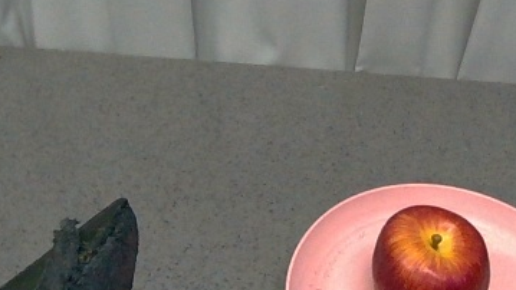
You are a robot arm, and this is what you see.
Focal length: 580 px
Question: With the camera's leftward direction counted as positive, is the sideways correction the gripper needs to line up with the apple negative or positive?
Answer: negative

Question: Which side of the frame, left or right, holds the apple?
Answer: right

